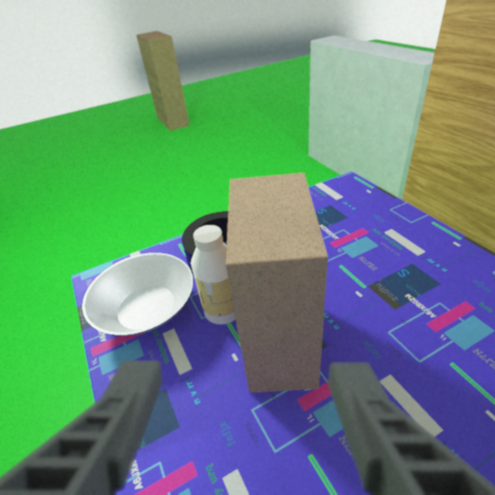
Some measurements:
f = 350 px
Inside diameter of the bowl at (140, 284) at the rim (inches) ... 5
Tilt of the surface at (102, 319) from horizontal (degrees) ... 46
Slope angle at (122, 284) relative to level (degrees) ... 44
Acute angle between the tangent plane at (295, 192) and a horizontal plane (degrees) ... 0
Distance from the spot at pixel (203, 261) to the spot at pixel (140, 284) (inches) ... 6
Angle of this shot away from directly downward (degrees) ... 50
